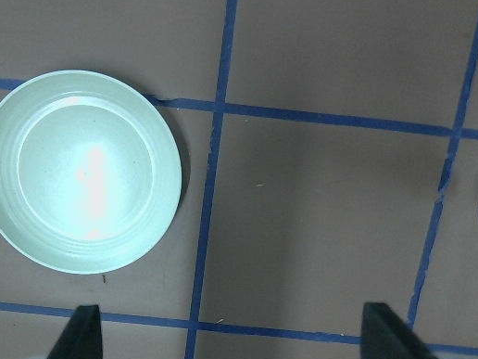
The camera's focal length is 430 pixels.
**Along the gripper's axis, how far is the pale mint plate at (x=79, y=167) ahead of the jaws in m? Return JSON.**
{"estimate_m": 0.285}

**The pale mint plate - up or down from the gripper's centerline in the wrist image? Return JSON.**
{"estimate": "up"}

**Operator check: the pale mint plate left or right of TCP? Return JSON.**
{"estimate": "left"}

